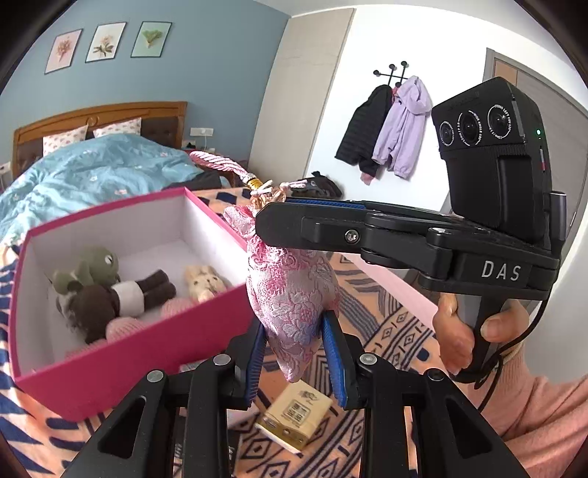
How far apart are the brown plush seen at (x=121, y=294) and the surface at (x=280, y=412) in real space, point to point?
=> Approximately 22.1 cm.
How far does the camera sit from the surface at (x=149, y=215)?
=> Approximately 31.1 cm.
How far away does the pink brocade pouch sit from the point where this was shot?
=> Approximately 10.4 cm.
